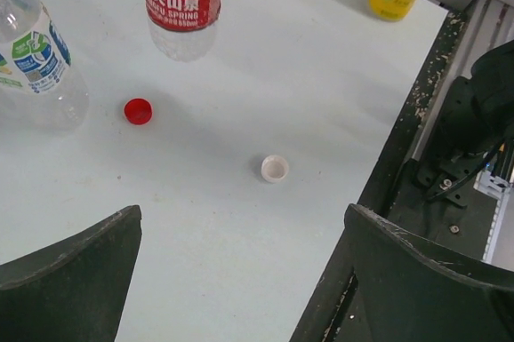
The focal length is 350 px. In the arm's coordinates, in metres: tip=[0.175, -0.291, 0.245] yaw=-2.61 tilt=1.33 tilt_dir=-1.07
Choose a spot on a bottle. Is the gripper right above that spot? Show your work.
Bottle: pixel (8, 31)
Going straight down, the gripper lands at: (221, 286)
Error right in the picture ≈ -0.181 m
Error up in the picture ≈ 0.174 m
Picture right, in the arm's axes = (cos(yaw), sin(yaw)) = (cos(-2.61), sin(-2.61)) = (-0.862, -0.507)
Picture up, in the arm's axes = (-sin(yaw), cos(yaw)) = (0.507, -0.862)
Move = error right × picture right + error up × picture up = -0.181 × (-0.862, -0.507) + 0.174 × (0.507, -0.862) = (0.244, -0.058) m
New position = tip + move = (0.175, -0.291) + (0.244, -0.058) = (0.419, -0.349) m
Length of the move = √(0.244² + (-0.058)²) = 0.251 m
Lined up (within 0.02 m)? 0.251 ≥ 0.02, so no
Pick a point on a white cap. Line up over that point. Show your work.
White cap: pixel (275, 169)
Going straight down, the gripper lands at: (221, 286)
Error right in the picture ≈ 0.060 m
Error up in the picture ≈ 0.133 m
Picture right, in the arm's axes = (cos(yaw), sin(yaw)) = (cos(-2.61), sin(-2.61)) = (-0.862, -0.507)
Picture up, in the arm's axes = (-sin(yaw), cos(yaw)) = (0.507, -0.862)
Move = error right × picture right + error up × picture up = 0.060 × (-0.862, -0.507) + 0.133 × (0.507, -0.862) = (0.016, -0.145) m
New position = tip + move = (0.175, -0.291) + (0.016, -0.145) = (0.191, -0.436) m
Length of the move = √(0.016² + (-0.145)²) = 0.146 m
Lined up to begin with (within 0.02 m)? 0.146 ≥ 0.02, so no
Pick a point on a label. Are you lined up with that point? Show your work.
Label: pixel (182, 9)
Going straight down, the gripper lands at: (221, 286)
Error right in the picture ≈ -0.042 m
Error up in the picture ≈ 0.185 m
Picture right, in the arm's axes = (cos(yaw), sin(yaw)) = (cos(-2.61), sin(-2.61)) = (-0.862, -0.507)
Picture up, in the arm's axes = (-sin(yaw), cos(yaw)) = (0.507, -0.862)
Move = error right × picture right + error up × picture up = -0.042 × (-0.862, -0.507) + 0.185 × (0.507, -0.862) = (0.130, -0.138) m
New position = tip + move = (0.175, -0.291) + (0.130, -0.138) = (0.305, -0.429) m
Length of the move = √(0.130² + (-0.138)²) = 0.190 m
Lined up (within 0.02 m)? 0.190 ≥ 0.02, so no
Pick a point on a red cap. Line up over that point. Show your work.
Red cap: pixel (139, 111)
Going straight down, the gripper lands at: (221, 286)
Error right in the picture ≈ -0.106 m
Error up in the picture ≈ 0.201 m
Picture right, in the arm's axes = (cos(yaw), sin(yaw)) = (cos(-2.61), sin(-2.61)) = (-0.862, -0.507)
Picture up, in the arm's axes = (-sin(yaw), cos(yaw)) = (0.507, -0.862)
Move = error right × picture right + error up × picture up = -0.106 × (-0.862, -0.507) + 0.201 × (0.507, -0.862) = (0.193, -0.120) m
New position = tip + move = (0.175, -0.291) + (0.193, -0.120) = (0.368, -0.411) m
Length of the move = √(0.193² + (-0.120)²) = 0.227 m
Lined up to begin with (within 0.02 m)? 0.227 ≥ 0.02, so no
